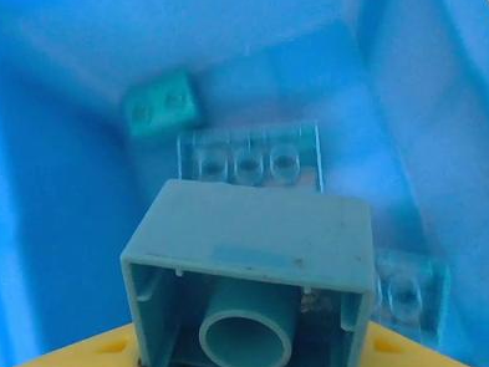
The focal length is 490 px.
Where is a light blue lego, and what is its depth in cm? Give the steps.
Position in the image: (162, 107)
Endpoints: (126, 120), (195, 96)
Size in pixels = √((195 − 126)² + (120 − 96)²) = 73 px
True size ≈ 3.4 cm
Depth = focal length × true size / size in pixels = 490 × 3.4 / 73 = 22.8 cm
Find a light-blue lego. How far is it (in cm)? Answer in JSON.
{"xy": [411, 305], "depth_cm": 20.1}
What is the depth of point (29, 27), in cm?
16.7
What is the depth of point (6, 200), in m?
0.139
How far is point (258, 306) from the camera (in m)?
0.071
